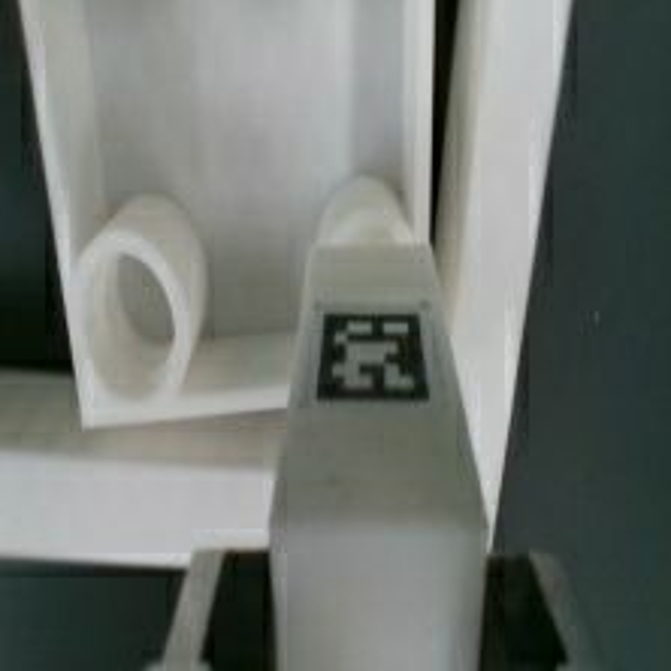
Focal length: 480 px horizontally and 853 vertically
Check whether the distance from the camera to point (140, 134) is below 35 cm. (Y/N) Y
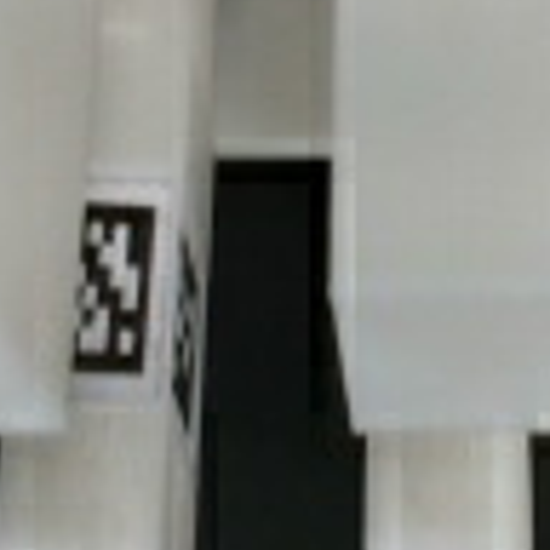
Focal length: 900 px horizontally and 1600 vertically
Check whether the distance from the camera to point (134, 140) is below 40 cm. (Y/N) Y
